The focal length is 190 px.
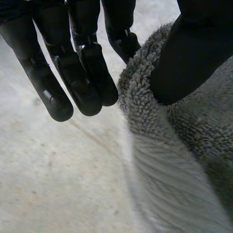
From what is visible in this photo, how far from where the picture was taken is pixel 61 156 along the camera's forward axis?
0.671 meters

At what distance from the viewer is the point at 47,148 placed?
701 millimetres

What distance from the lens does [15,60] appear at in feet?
3.366

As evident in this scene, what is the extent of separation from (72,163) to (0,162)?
299 millimetres

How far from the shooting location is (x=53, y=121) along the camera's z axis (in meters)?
0.755

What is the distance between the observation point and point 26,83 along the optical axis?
909mm

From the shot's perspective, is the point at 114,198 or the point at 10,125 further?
the point at 10,125

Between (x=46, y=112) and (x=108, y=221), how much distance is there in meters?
0.483

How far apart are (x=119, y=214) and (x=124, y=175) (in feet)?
0.366

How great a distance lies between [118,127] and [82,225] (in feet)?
1.086

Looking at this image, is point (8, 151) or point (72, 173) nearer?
point (72, 173)

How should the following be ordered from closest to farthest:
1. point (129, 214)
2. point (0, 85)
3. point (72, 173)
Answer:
1. point (129, 214)
2. point (72, 173)
3. point (0, 85)

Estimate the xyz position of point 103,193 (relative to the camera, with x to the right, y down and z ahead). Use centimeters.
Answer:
(-4.0, 23.7, 58.1)

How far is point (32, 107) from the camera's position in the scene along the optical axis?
0.821 m

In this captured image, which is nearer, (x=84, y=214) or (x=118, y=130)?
(x=84, y=214)

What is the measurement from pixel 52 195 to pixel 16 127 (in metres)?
0.344

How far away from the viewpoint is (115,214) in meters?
0.545

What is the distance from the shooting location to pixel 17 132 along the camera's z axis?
0.764 m

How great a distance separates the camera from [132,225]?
52.3 centimetres

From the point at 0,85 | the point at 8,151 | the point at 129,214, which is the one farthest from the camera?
the point at 0,85

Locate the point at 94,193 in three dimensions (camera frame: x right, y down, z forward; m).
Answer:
(-0.067, 0.239, 0.586)

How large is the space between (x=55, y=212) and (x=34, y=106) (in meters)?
0.454

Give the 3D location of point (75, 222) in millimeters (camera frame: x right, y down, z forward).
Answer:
(-123, 315, 553)
